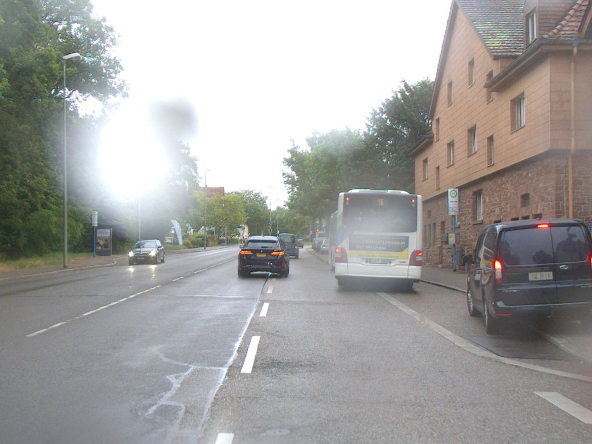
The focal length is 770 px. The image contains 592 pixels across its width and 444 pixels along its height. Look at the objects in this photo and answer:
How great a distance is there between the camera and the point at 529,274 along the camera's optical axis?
40.3 feet

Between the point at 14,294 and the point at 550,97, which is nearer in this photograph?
the point at 14,294

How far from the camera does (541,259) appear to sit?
12247 mm

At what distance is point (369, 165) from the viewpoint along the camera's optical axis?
1865 inches

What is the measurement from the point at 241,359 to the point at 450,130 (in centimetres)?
2842

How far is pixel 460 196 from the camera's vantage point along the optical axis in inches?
1369

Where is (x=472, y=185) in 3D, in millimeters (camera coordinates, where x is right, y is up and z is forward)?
(7607, 1470, 33199)

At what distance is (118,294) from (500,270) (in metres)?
10.5

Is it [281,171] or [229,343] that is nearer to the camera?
[229,343]

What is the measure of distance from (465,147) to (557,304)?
22091 millimetres

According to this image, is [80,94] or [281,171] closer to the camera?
[80,94]

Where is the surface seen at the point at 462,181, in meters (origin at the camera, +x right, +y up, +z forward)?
(7.34, 1.72, 34.01)

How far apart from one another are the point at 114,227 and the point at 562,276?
63.2 m

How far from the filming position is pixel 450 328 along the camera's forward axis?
12.4 m

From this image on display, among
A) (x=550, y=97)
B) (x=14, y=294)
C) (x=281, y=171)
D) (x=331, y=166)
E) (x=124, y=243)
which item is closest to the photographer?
(x=14, y=294)

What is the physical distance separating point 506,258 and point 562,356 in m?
2.33

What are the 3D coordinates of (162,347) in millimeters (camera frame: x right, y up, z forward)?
(-1820, -1627, 10399)

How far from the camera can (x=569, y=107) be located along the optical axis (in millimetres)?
22965

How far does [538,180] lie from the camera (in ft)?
81.3

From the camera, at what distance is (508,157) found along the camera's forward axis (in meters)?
27.2

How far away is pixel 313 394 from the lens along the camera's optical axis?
767cm

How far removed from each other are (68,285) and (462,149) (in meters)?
18.4

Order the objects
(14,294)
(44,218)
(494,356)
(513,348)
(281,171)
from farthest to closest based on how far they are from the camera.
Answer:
(281,171) → (44,218) → (14,294) → (513,348) → (494,356)
